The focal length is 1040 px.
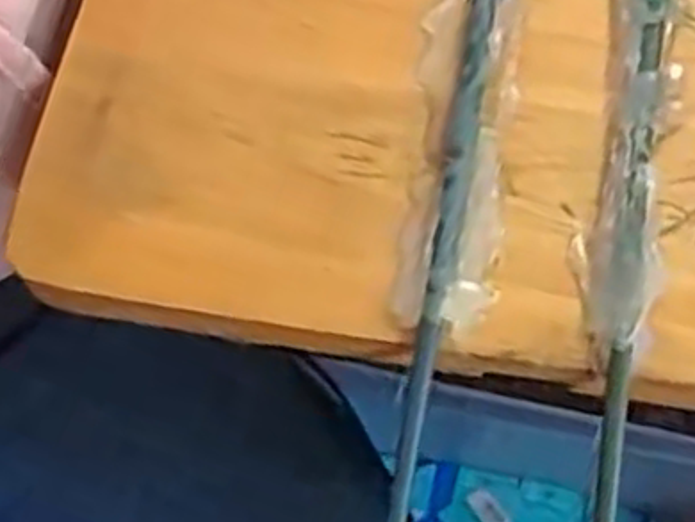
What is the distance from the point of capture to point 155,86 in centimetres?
29.7

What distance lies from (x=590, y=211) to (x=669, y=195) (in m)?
0.023

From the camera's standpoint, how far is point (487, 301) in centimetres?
27.0

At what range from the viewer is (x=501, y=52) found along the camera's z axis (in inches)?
11.52

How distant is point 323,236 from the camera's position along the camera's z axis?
278 mm

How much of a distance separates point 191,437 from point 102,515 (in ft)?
0.188

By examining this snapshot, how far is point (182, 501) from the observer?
511 mm

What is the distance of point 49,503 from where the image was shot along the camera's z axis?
0.491 m

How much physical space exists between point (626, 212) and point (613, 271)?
18 mm

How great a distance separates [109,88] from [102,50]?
0.013 metres

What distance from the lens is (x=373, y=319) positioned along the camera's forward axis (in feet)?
0.883

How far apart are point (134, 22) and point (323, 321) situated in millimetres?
108

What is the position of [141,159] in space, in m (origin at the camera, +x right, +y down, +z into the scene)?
(-0.056, -0.028, 0.289)

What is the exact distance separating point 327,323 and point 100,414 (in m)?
0.280

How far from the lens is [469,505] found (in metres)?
0.817

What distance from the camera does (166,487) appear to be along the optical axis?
512 mm

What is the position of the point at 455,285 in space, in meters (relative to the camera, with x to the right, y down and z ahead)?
(0.028, 0.007, 0.268)

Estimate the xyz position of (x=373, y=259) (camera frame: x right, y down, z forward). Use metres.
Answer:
(0.007, 0.000, 0.274)
